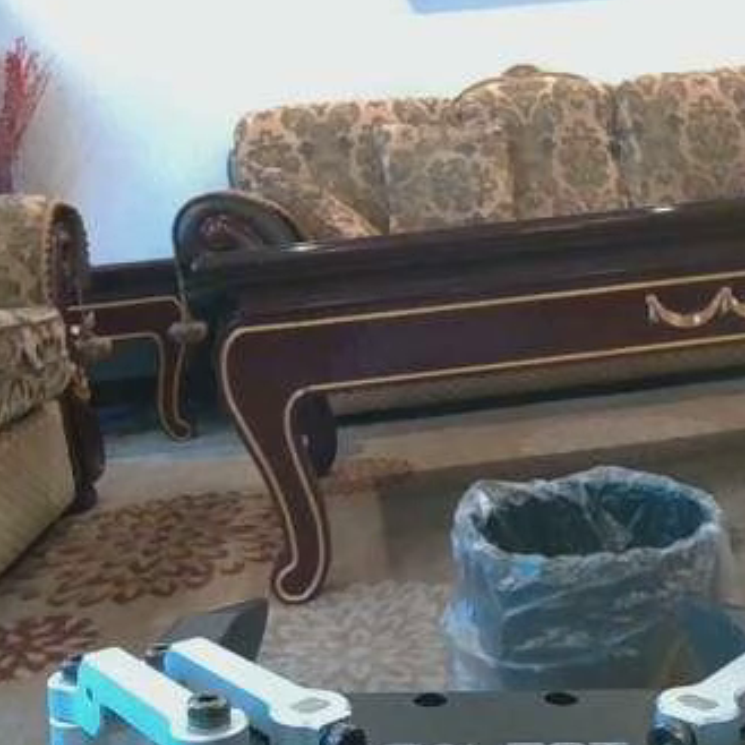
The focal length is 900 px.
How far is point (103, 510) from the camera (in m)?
1.89
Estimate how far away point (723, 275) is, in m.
1.29
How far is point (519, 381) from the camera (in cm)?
242.7
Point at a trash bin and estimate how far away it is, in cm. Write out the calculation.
Pixel: (578, 567)
Opposite edges: (458, 578), (725, 578)
Span in pixels = 725 - 458 = 267 px
Actual span: about 21.1 cm
Distance from the camera = focal length * actual span / span in pixels = 900 * 21.1 / 267 = 71.1 cm
